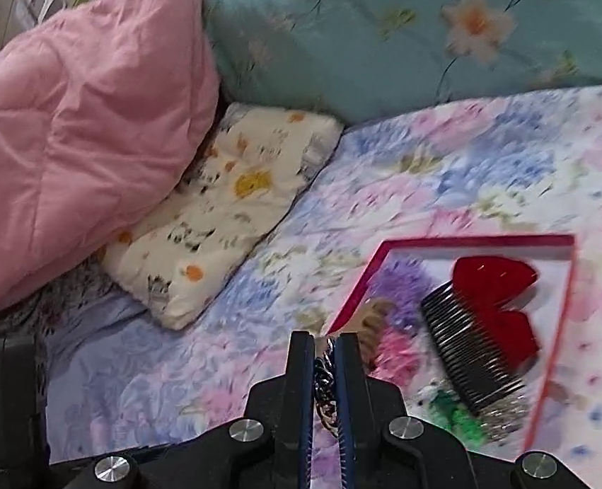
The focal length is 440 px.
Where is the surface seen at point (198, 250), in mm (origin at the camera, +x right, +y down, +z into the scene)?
(-155, 10, 648)

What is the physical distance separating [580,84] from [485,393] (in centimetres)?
40.9

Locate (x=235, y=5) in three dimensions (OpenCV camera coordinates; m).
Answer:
(-0.118, -0.418, 0.677)

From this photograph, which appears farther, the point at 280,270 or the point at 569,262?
the point at 280,270

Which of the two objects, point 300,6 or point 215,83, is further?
point 215,83

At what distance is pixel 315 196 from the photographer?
27.46 inches

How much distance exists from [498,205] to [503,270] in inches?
4.68

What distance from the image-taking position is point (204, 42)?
0.738m

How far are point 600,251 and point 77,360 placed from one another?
717 mm

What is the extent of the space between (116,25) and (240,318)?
58.6cm

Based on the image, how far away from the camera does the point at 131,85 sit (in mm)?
634

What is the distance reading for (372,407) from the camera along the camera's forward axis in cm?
8.9

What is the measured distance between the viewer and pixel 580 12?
14.84 inches

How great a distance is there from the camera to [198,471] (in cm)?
6.7

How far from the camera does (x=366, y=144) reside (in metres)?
0.683

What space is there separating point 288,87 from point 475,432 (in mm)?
657

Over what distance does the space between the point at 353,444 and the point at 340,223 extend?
0.527m

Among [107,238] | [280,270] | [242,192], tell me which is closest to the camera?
[280,270]

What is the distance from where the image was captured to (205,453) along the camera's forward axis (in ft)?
0.237

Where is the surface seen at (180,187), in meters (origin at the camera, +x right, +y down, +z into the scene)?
(-0.220, -0.103, 0.771)

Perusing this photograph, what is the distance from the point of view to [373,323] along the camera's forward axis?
14.21 inches

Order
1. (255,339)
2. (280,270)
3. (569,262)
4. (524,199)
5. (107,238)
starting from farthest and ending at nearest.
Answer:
(107,238) > (280,270) > (255,339) > (524,199) > (569,262)
